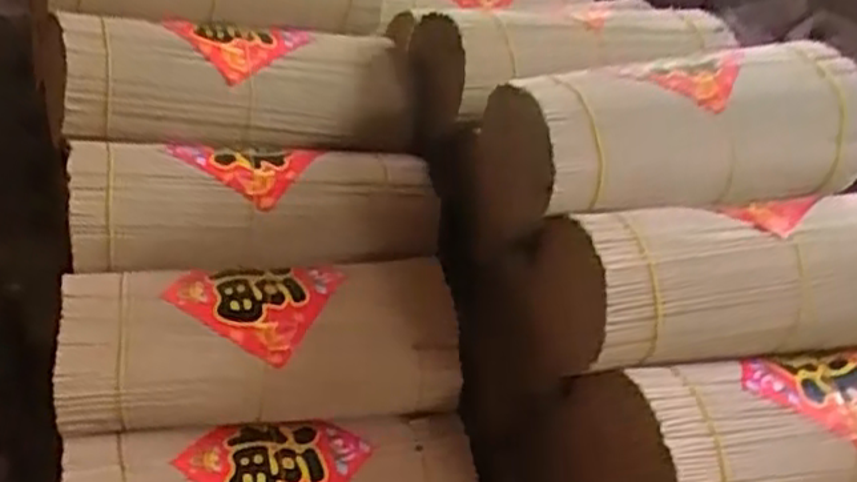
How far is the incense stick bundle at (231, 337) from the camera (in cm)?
70.5
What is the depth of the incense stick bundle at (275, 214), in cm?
75.5
